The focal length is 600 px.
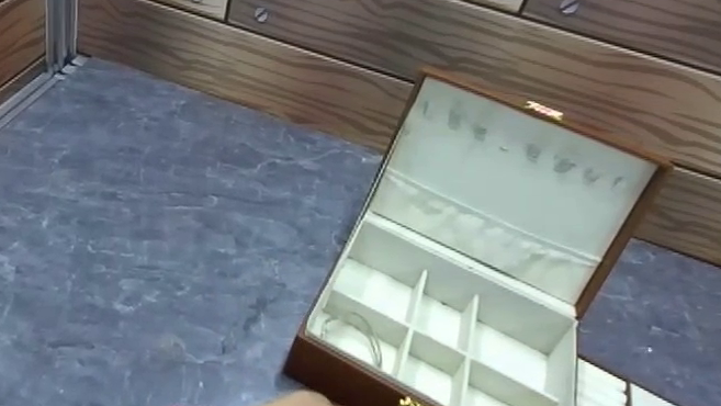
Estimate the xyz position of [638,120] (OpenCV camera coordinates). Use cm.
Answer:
(33.8, -10.7, 80.5)

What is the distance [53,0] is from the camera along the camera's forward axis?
0.766 m

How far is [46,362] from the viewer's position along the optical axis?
1.603 feet

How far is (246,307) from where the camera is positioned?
1.951ft

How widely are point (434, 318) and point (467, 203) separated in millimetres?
123

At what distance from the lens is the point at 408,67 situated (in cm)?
79.0

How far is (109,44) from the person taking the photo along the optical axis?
841 mm

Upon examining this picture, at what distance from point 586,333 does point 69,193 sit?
581 mm

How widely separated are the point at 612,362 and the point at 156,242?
487 millimetres

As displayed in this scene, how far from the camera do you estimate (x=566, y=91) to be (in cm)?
78.8

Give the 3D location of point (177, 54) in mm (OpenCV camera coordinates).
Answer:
(-264, -216, 822)

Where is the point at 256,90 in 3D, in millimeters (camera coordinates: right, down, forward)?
(-148, -162, 838)

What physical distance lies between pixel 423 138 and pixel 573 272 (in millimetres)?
191

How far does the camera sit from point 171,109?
0.779 meters

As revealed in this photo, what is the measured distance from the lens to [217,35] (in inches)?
31.42

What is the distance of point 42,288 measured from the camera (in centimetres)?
53.4
